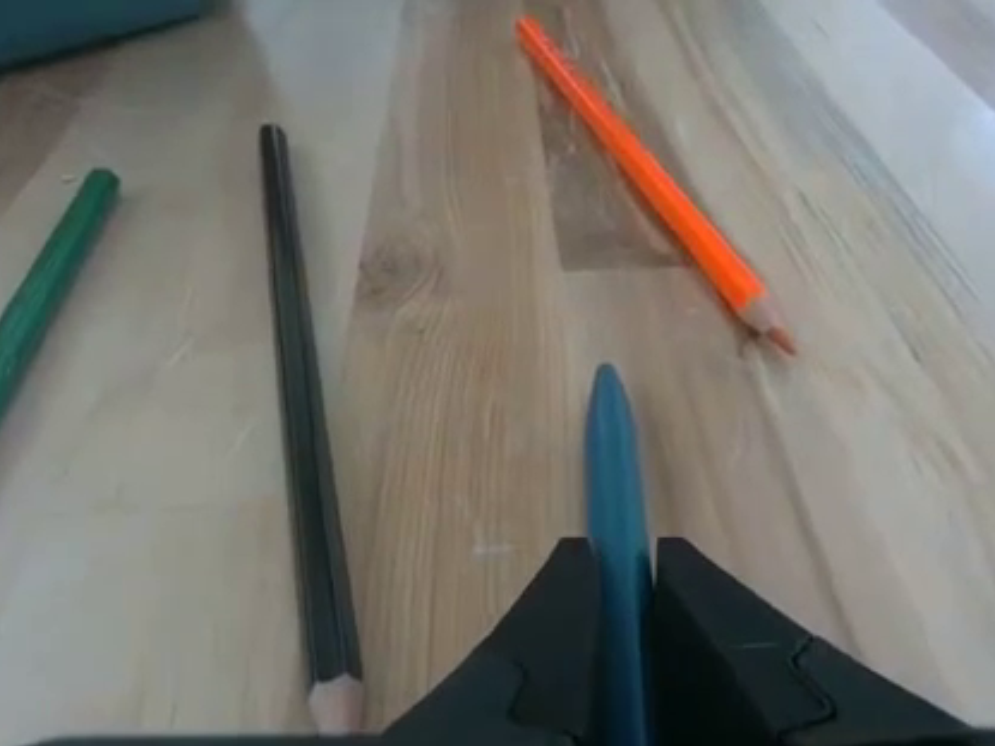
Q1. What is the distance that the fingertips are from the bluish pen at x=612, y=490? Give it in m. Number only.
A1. 0.011

